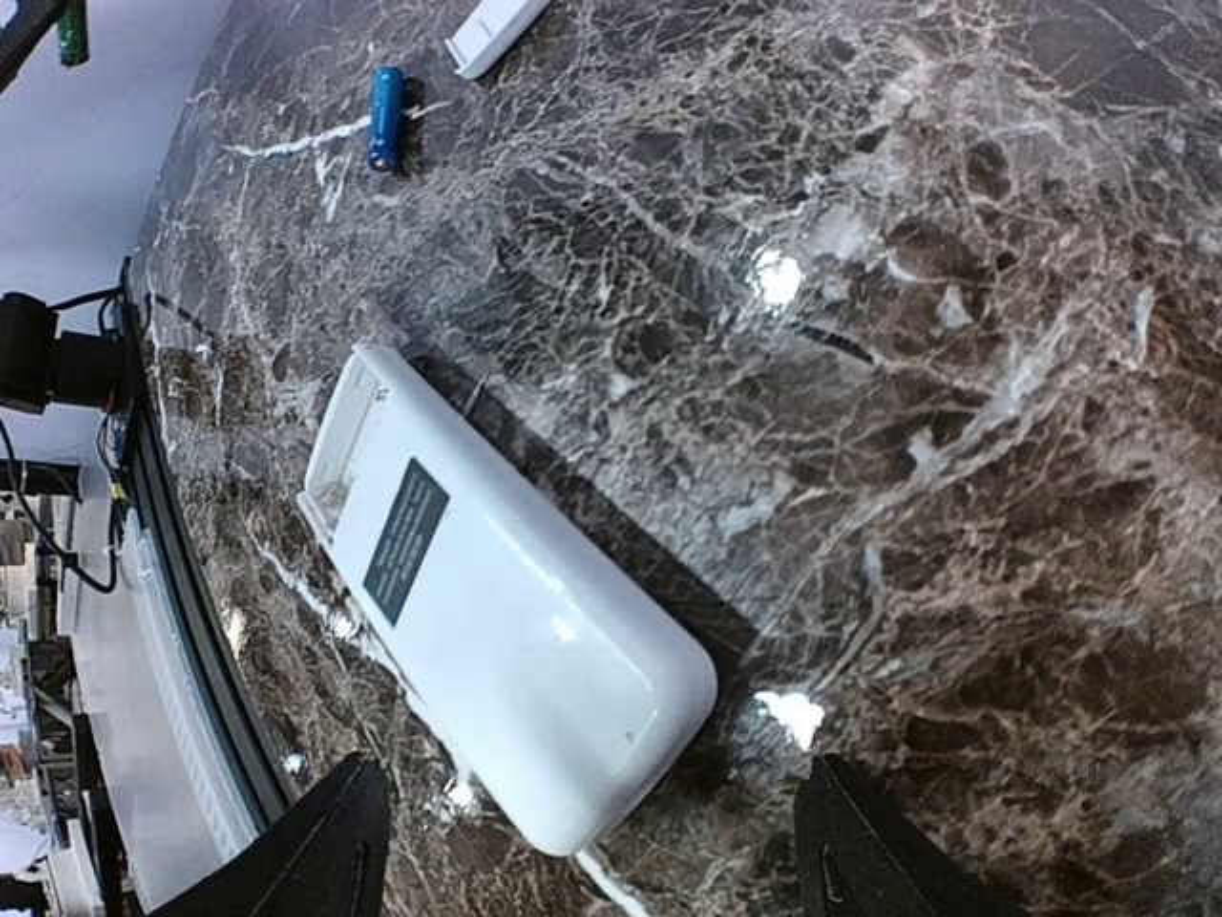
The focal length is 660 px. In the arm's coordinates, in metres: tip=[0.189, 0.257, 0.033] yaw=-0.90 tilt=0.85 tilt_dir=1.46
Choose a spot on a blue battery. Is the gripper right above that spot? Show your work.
Blue battery: pixel (388, 85)
Spot straight below the gripper: (631, 775)
Error right in the image ~ -0.104 m
Error up in the image ~ 0.191 m
Image right, in the arm's axes = (cos(yaw), sin(yaw)) = (cos(-0.90), sin(-0.90)) = (0.622, -0.783)
Image up, in the arm's axes = (-sin(yaw), cos(yaw)) = (0.783, 0.622)
Move = error right * image right + error up * image up = -0.104 * (0.622, -0.783) + 0.191 * (0.783, 0.622) = (0.085, 0.200) m
Target = tip + move = (0.189, 0.257) + (0.085, 0.200) = (0.274, 0.457) m
Distance to move = sqrt(0.085**2 + 0.200**2) = 0.217 m
Lined up (within 0.02 m)? 0.217 >= 0.02, so no
